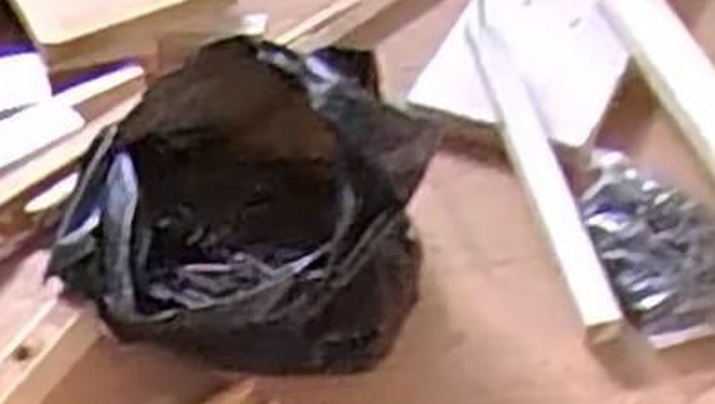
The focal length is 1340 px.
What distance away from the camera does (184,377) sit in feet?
2.00

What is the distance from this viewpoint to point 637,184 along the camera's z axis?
2.138 feet

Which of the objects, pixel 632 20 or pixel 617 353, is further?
pixel 632 20

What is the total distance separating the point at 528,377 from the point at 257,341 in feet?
0.41

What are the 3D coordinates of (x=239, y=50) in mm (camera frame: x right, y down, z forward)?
(-58, -75, 659)

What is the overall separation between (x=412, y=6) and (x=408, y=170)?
0.23 m

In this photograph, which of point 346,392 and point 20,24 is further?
point 20,24

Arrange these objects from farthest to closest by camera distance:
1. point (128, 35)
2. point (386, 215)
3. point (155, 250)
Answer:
point (128, 35) → point (155, 250) → point (386, 215)

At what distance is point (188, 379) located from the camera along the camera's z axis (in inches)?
23.95

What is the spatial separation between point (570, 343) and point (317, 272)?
12.4cm

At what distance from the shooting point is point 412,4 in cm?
79.3

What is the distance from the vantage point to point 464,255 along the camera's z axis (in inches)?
26.03

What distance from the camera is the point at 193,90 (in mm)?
670

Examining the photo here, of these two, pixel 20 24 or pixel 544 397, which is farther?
pixel 20 24

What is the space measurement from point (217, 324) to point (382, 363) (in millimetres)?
80

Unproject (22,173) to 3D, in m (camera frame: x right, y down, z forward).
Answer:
(-0.173, -0.015, 0.681)

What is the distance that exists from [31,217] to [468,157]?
8.98 inches

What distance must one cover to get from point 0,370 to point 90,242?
72 mm

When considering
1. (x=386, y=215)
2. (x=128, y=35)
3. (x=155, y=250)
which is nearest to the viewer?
(x=386, y=215)

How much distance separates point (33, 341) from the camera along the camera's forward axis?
60.0 cm

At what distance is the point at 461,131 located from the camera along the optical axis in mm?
708

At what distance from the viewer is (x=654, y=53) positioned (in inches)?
28.85

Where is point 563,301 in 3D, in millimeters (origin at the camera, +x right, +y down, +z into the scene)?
(96, 47, 636)
